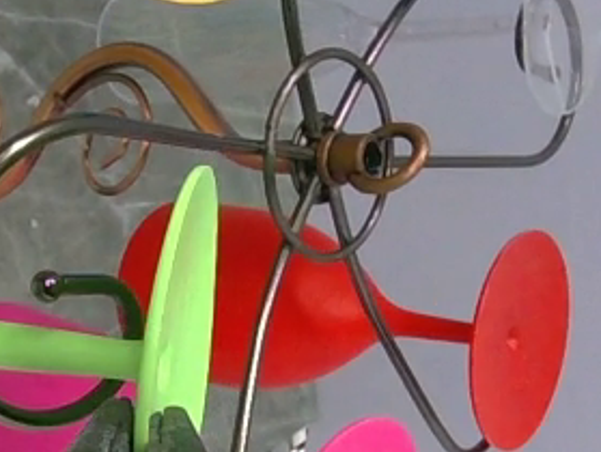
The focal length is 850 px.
Prompt: What is the true 3D distance from pixel (306, 343) to pixel (306, 289)?
Response: Roughly 22 mm.

Prompt: Pixel (44, 362) and pixel (93, 31): distance?
Response: Roughly 438 mm.

Prompt: is pixel (306, 289) more distant from the lens than pixel (126, 209)
(Y/N)
Response: N.

Prompt: What's the as-the-crow-flies distance from pixel (528, 108) to pixel (126, 209)?
Response: Roughly 281 mm.

Prompt: From the camera, how far is pixel (528, 108)?
Response: Roughly 603 mm.

Prompt: Which is closer to the camera if you compare pixel (93, 31) and pixel (455, 229)?
Response: Pixel (93, 31).

